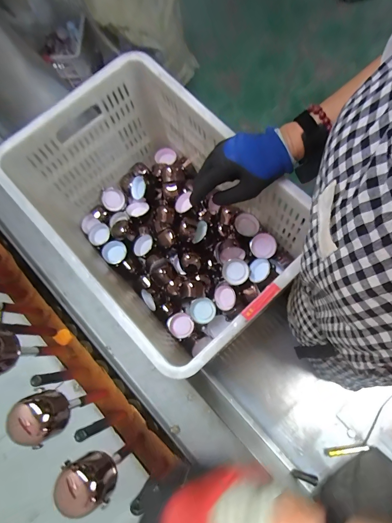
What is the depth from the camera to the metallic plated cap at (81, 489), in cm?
33.6
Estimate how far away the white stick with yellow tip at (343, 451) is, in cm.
66.1
